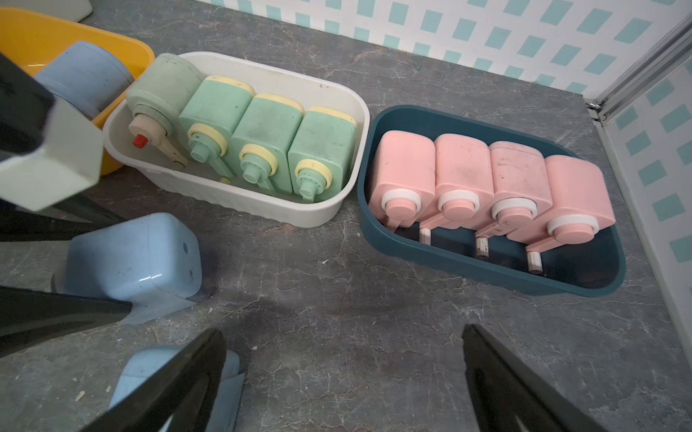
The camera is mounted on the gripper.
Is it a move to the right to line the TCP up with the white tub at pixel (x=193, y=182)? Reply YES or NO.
NO
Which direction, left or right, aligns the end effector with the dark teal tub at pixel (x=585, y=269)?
right
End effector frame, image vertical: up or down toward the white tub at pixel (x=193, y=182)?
up
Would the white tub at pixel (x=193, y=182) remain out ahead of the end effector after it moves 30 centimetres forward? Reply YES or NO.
NO
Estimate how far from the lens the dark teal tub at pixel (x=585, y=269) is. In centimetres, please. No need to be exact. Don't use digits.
twenty-three centimetres
